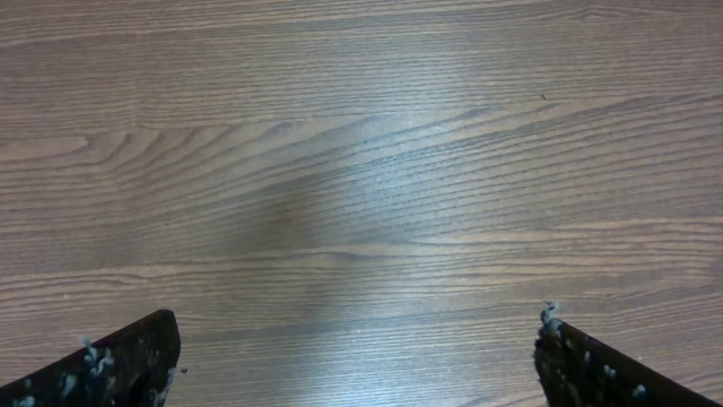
The camera sees the spot at 433,384 at a depth of 36cm.
The distance between the lens and the spot at 310,334 is 35cm.
In the real scene, the spot at 310,334 and the spot at 547,166 are separated by 28cm, point to point.
The direct distance between the spot at 37,301 and the spot at 379,243 works out to 32cm.
